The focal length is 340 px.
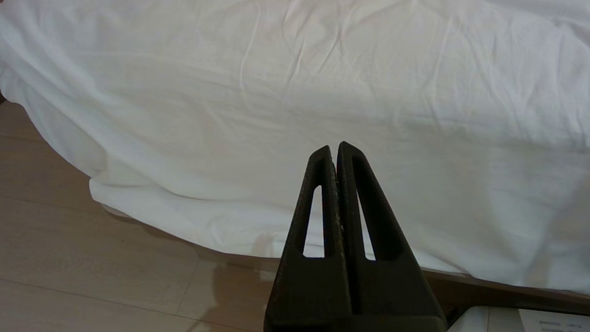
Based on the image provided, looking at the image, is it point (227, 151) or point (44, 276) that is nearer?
point (227, 151)

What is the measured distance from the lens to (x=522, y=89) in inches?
11.90

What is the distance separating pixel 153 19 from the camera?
0.372m

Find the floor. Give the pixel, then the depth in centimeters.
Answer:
(52, 238), 83.2 centimeters

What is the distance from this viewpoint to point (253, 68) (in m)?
0.339

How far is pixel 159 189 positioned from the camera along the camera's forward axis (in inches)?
19.38

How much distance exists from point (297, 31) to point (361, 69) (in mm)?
80

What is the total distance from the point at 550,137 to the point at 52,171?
44.39 inches

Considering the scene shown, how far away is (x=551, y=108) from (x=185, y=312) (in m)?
0.720

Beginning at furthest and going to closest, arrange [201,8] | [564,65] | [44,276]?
[44,276] > [201,8] > [564,65]

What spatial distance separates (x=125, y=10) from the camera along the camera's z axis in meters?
0.383

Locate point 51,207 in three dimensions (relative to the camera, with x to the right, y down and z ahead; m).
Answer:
(-0.630, 0.108, 0.885)

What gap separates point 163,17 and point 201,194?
230mm

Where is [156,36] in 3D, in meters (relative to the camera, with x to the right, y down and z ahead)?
(-0.148, -0.138, 0.365)

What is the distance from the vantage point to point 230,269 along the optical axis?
0.765 metres

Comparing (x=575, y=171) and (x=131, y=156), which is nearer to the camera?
(x=575, y=171)

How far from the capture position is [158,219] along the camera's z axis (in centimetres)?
48.6

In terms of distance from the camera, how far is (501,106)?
11.83 inches
